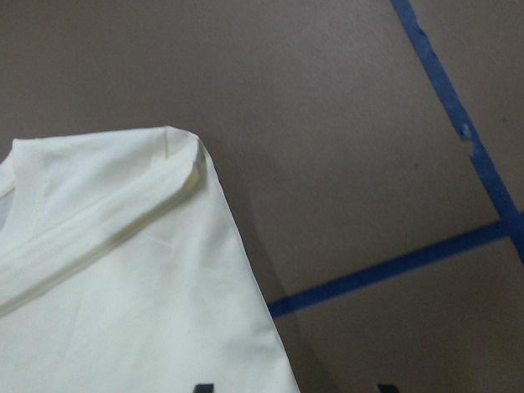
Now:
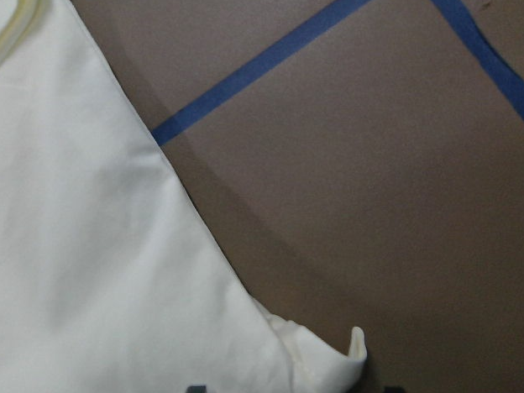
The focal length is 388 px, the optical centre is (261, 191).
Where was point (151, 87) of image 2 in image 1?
[279, 279]
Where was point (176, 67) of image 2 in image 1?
[303, 269]
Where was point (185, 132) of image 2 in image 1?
[302, 326]
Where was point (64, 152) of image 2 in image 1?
[197, 313]
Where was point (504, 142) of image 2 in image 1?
out of view
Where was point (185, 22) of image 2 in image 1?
[316, 233]
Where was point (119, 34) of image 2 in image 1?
[259, 226]
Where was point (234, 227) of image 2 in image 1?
out of view
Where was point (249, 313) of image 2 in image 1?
out of view
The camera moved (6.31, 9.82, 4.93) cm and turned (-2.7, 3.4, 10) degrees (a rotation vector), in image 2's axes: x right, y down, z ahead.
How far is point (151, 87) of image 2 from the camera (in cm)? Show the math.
Same point in image 1: (279, 279)
Lens distortion: small
Corrected for the turn = (279, 279) rotated by (2.7, -3.4, -10) degrees = (269, 257)
Disparity in y = 257 - 87 = 170 px
Pixels from centre = 257 - 191 = 66 px
Depth = (focal length · move down - pixels from centre · move ahead) / disparity = (388 · 9.82 - 66 · 4.93) / 170 = (3810.16 - 325.38) / 170 = 3484.78 / 170 = 20.5 cm
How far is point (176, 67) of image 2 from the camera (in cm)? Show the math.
Same point in image 1: (303, 269)
Lens distortion: small
Corrected for the turn = (303, 269) rotated by (2.7, -3.4, -10) degrees = (291, 244)
Disparity in y = 244 - 67 = 177 px
Pixels from centre = 244 - 191 = 53 px
Depth = (focal length · move down - pixels from centre · move ahead) / disparity = (388 · 9.82 - 53 · 4.93) / 177 = (3810.16 - 261.29) / 177 = 3548.87 / 177 = 20.1 cm
